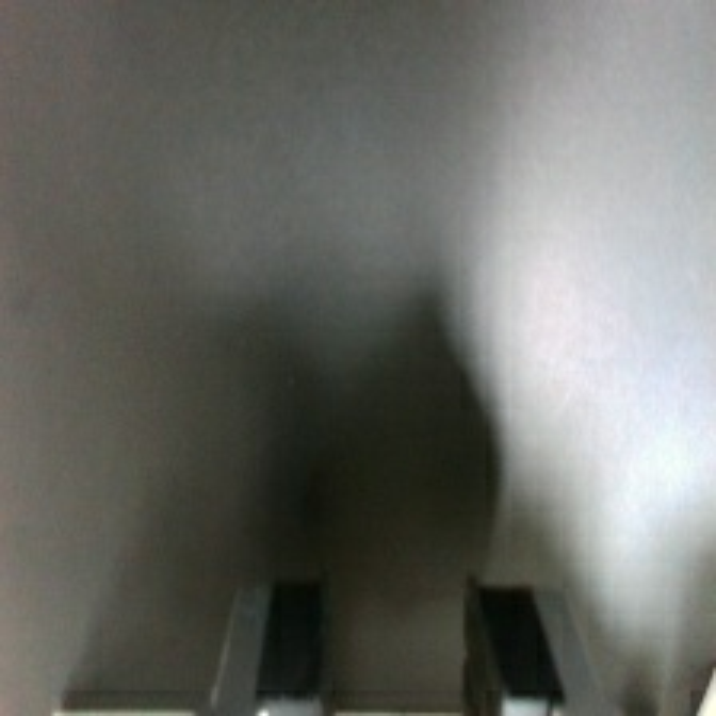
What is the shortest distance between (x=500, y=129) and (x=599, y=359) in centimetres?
2.9

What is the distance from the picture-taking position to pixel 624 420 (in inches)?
3.31

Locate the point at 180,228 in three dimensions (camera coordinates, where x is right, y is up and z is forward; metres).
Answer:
(-0.025, 0.009, 0.068)

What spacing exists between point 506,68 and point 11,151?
63 mm

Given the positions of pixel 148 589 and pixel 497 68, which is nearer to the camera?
pixel 497 68

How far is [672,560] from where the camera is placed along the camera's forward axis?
9.5 centimetres

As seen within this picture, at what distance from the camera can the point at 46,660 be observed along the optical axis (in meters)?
0.090

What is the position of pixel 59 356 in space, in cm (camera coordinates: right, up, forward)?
(-4.3, 0.0, 7.3)

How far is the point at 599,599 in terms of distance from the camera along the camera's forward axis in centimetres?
9.6

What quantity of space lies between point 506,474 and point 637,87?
0.125ft

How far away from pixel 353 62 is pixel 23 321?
50mm

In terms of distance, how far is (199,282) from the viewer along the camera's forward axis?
71 mm

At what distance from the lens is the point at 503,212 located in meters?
0.071

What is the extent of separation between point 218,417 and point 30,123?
0.033 m

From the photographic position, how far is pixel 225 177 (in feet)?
0.218

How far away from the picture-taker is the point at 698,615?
10.0 cm

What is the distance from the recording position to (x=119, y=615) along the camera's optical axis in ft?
0.289

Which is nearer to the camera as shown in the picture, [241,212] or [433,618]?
[241,212]

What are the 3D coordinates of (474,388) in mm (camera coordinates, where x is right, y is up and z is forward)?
(18, -3, 79)

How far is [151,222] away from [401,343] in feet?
0.119
